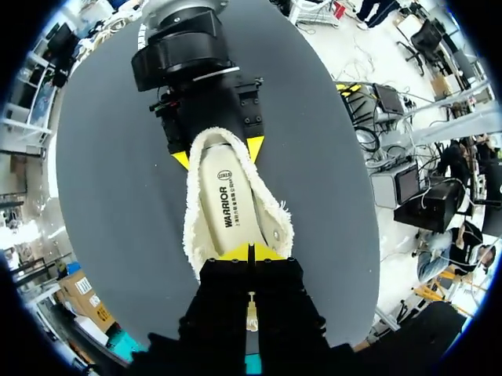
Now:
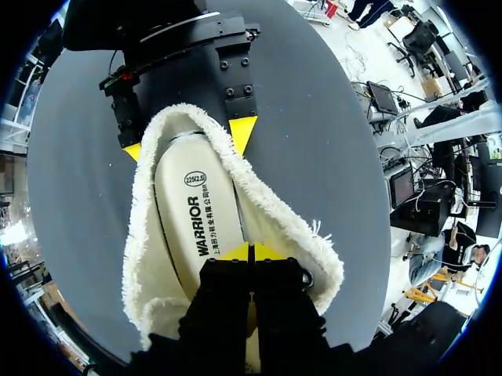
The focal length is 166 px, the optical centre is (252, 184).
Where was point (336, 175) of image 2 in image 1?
[324, 173]
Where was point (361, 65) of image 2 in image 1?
[370, 65]
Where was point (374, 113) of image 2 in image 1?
[380, 114]
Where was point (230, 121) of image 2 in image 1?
[247, 139]
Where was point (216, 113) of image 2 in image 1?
[239, 132]
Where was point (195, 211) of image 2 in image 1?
[224, 196]
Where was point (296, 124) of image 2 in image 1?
[294, 138]
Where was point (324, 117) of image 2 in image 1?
[316, 132]
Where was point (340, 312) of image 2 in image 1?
[334, 287]
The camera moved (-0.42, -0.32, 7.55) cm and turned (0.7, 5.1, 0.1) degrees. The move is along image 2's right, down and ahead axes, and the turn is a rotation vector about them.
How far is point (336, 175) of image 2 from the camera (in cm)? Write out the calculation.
In image 1: (324, 173)
Lens distortion: too large to triangulate
Estimated depth ≈ 15.9 cm
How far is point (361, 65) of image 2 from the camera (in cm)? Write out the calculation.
In image 1: (370, 65)
Lens distortion: too large to triangulate
Estimated depth ≈ 105.9 cm
